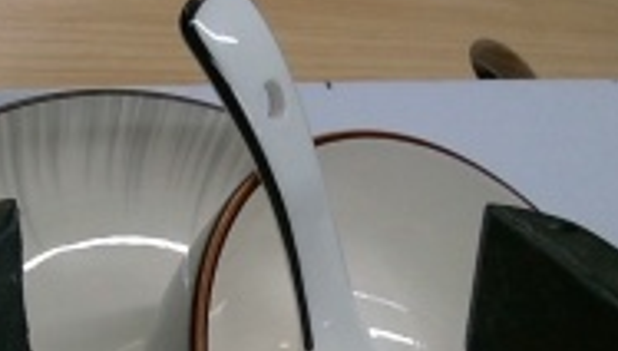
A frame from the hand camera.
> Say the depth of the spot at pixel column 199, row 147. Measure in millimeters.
About 193 mm
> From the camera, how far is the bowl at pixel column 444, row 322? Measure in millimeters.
About 179 mm
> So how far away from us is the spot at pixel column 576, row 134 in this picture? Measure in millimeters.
About 360 mm
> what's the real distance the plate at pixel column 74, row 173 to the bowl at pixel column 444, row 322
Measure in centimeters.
About 9.8 cm
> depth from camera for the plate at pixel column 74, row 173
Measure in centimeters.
About 17.5 cm
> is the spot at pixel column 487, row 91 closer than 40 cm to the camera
Yes
